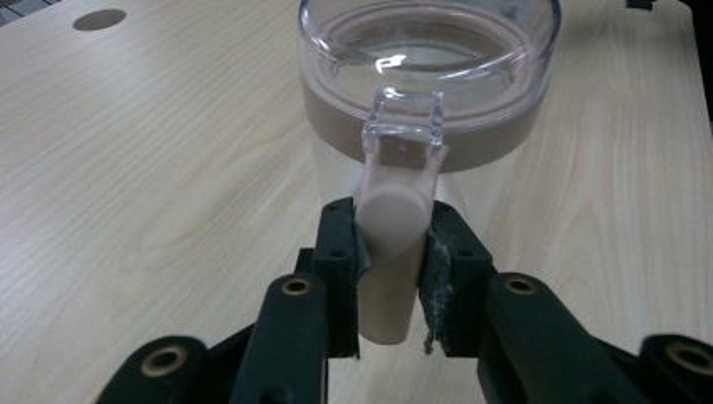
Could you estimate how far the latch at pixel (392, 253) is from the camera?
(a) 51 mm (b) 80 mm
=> b
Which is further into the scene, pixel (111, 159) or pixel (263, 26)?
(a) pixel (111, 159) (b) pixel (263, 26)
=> b
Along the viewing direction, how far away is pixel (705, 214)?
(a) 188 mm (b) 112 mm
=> a
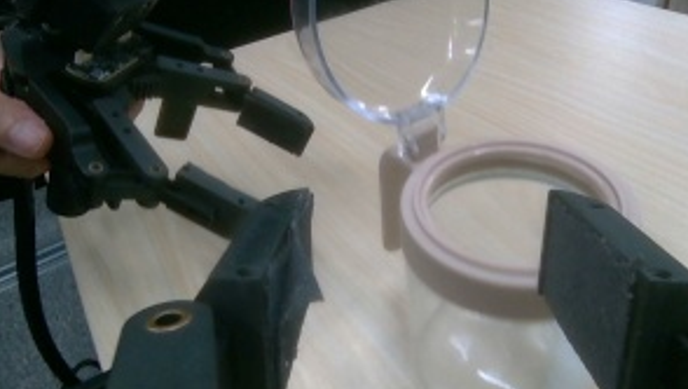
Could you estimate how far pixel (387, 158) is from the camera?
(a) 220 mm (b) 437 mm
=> a
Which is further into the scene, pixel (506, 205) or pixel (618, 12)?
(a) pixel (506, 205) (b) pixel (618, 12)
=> b
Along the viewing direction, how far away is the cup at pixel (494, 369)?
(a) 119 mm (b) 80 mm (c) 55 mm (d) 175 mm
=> d
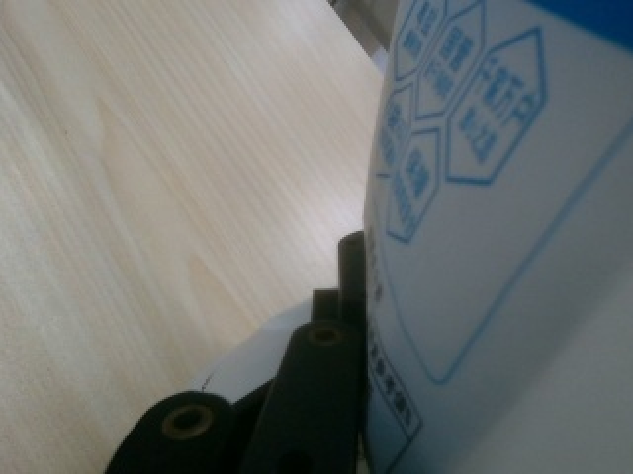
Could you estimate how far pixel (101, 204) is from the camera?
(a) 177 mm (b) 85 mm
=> a
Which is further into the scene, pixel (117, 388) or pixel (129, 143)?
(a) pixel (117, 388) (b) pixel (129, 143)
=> b
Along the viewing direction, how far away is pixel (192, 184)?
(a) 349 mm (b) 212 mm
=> b
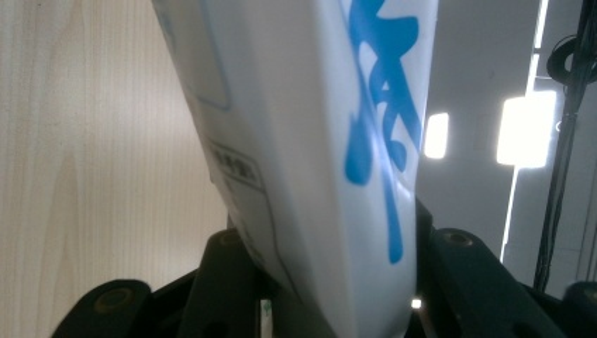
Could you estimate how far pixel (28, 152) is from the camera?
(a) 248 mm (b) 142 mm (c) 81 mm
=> b
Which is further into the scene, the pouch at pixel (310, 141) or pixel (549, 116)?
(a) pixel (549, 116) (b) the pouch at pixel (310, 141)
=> a
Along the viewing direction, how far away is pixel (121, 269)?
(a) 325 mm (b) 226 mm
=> b
